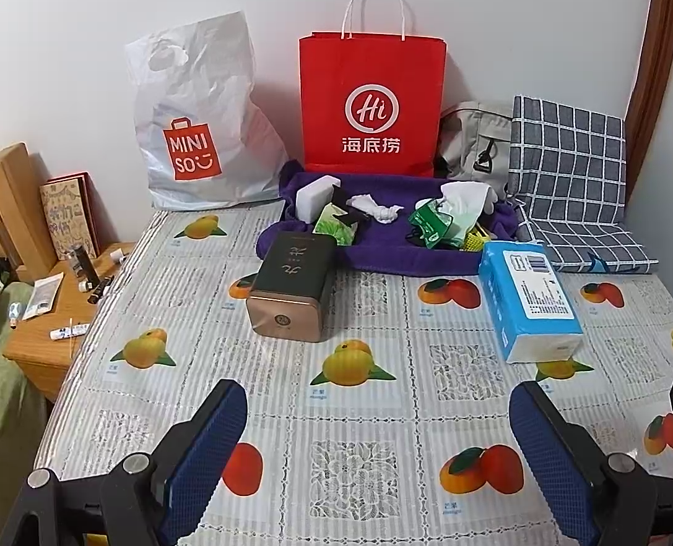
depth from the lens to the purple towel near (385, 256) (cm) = 49.1
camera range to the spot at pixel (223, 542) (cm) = 25.7
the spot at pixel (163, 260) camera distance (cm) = 53.9
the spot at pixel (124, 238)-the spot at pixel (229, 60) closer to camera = spot at pixel (229, 60)
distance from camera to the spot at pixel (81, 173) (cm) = 75.9
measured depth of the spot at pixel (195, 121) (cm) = 49.5
